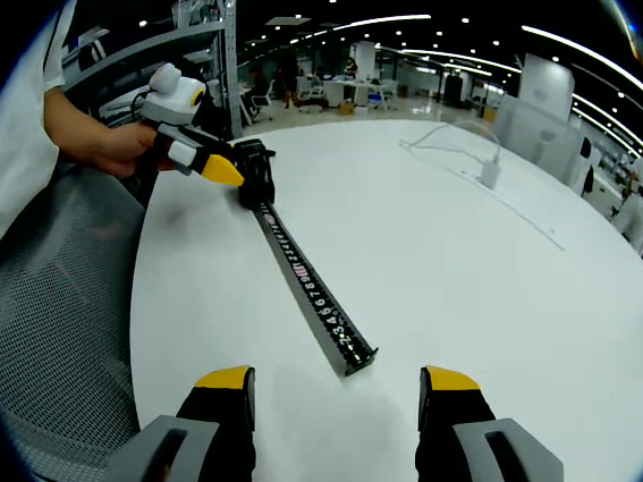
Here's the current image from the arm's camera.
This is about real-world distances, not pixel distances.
### Please determine how far apart the point at (205, 202) and the point at (217, 251) are.
about 127 millimetres

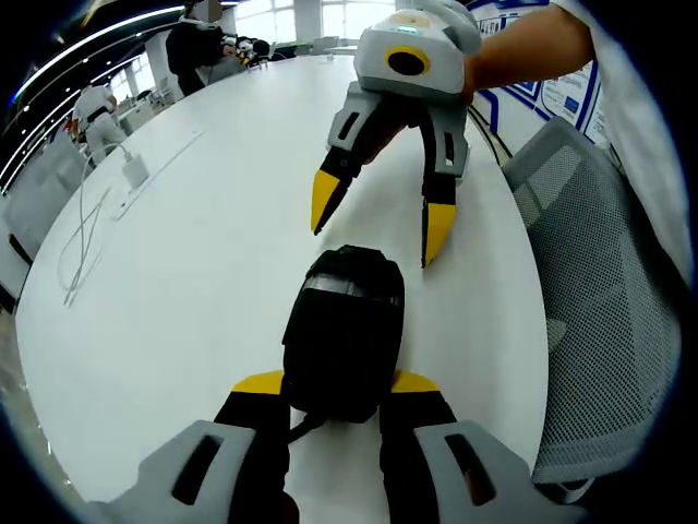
### Please determine how far apart the point at (376, 239) and the point at (417, 321) are.
about 82 millimetres

